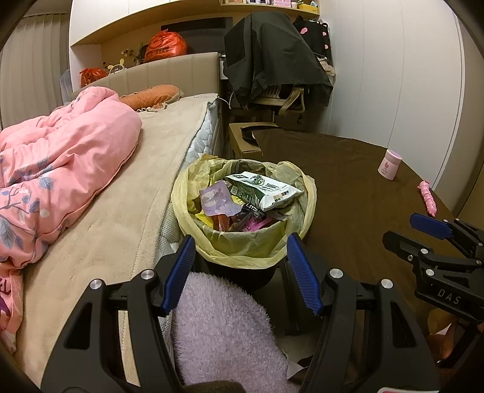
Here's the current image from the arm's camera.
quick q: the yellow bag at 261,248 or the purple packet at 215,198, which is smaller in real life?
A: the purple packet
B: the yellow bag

A: the purple packet

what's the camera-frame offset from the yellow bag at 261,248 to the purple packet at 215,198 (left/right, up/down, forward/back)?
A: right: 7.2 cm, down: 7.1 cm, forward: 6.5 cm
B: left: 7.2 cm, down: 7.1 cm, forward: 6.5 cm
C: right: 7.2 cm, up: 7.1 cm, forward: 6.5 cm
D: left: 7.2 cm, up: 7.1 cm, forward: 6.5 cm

D: left: 7.2 cm, up: 7.1 cm, forward: 6.5 cm

